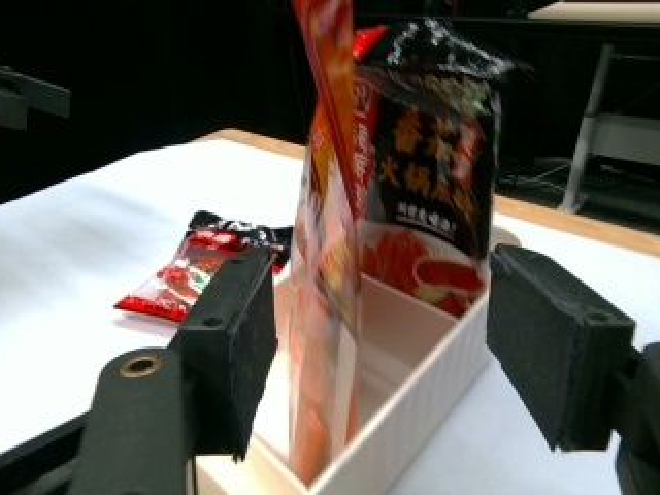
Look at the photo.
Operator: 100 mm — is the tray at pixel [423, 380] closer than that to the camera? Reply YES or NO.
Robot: NO.
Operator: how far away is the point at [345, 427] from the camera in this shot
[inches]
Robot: 6.7 in.
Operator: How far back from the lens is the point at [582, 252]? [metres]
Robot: 0.407 m.
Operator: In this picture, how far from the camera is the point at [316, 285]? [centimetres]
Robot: 15.9 cm.
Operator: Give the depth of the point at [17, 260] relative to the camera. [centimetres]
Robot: 46.5 cm.
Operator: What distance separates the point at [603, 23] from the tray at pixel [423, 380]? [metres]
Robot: 1.054 m.
